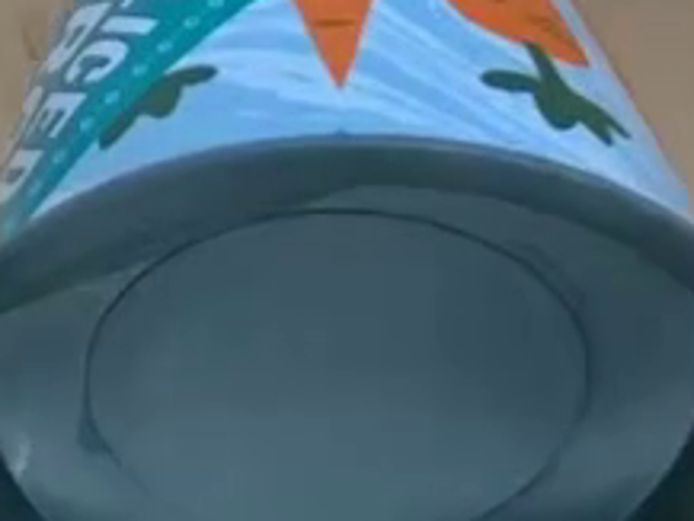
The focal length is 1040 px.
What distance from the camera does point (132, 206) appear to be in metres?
0.059

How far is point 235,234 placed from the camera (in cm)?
7.2

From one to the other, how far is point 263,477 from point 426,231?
2.4 cm

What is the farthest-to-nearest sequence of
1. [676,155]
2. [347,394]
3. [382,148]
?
[676,155]
[347,394]
[382,148]

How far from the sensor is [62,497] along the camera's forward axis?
0.081 m

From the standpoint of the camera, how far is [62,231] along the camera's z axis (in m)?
0.060

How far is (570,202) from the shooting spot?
0.200ft

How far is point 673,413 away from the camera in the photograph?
0.081m

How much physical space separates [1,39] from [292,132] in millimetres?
93

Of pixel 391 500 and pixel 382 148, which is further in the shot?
pixel 391 500

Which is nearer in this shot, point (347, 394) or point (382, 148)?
point (382, 148)

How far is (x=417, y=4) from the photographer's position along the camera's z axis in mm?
71

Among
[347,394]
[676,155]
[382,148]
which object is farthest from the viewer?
[676,155]

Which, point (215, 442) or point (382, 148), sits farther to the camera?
point (215, 442)

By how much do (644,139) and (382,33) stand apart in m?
0.019

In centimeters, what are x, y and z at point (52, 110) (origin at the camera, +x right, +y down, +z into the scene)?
(-2.1, -1.1, 7.3)

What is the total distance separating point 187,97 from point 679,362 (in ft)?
0.132

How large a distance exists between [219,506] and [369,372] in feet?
0.055

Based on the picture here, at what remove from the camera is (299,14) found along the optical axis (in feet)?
0.225

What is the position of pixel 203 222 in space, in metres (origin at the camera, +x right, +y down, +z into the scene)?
(-0.008, -0.002, 0.060)

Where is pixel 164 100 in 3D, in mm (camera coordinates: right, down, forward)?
(-11, -10, 64)

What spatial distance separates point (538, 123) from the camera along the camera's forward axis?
0.063 m

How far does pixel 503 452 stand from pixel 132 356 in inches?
1.15
